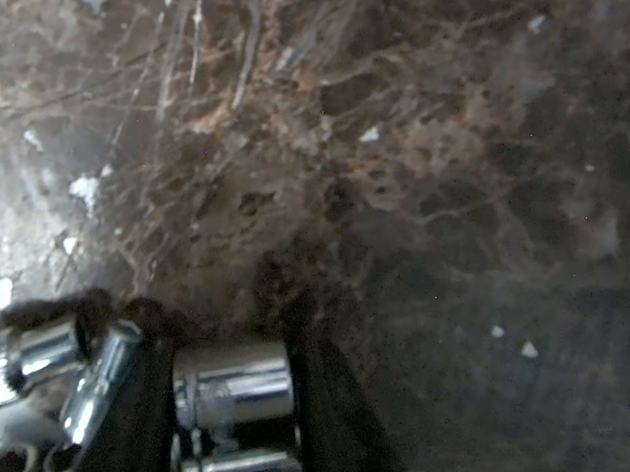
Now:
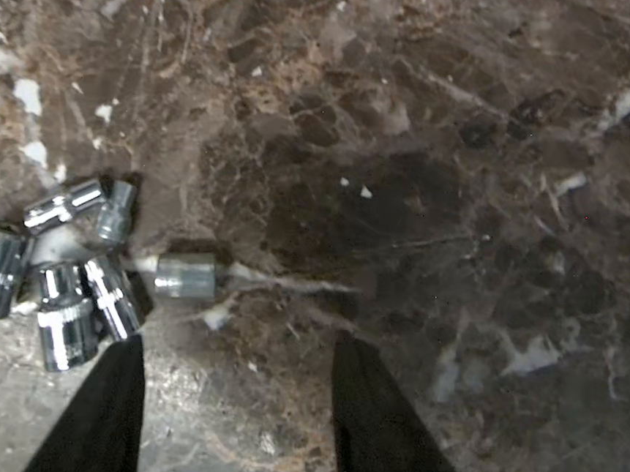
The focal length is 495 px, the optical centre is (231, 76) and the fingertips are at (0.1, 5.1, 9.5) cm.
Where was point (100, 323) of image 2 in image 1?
out of view
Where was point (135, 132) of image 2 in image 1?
[142, 228]
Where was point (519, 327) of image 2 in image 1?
out of view
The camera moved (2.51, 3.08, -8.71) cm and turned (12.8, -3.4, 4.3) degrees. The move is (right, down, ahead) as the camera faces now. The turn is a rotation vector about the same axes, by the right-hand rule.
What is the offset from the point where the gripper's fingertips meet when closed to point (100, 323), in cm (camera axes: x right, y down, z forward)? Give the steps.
Match in image 1: out of view, so can't triangulate
Depth by eye ≈ 16.1 cm
Right of the camera ≈ -4.3 cm
Down from the camera ≈ 7.5 cm
From the fingertips = (right, down, depth) − fingertips = (-4.3, 7.5, 16.1) − (0.1, 5.1, 9.5) = (-4.4, 2.4, 6.6) cm
Would the fingertips close on that exact spot? no
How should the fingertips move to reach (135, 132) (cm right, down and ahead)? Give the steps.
Match in image 1: (142, 228)
Lens distortion: small
Corrected for the turn = (142, 228) rotated by (-12.8, 3.4, -4.3) degrees = (182, 364)
Parallax in y = 364 − 132 = 232 px
Pixels from centre = 364 − 76 = 288 px
Depth = (focal length × move down − pixels from centre × move ahead) / parallax = (495 × 3.08 − 288 × (-8.71)) / 232 = (1524.6 − (-2508.48)) / 232 = 4033.08 / 232 = 17.4 cm
Right of the camera ≈ -3.4 cm
Down from the camera ≈ 1.8 cm
From the fingertips = (right, down, depth) − fingertips = (-3.4, 1.8, 17.4) − (0.1, 5.1, 9.5) = (-3.5, -3.3, 7.9) cm
Would the fingertips close on that exact spot? no
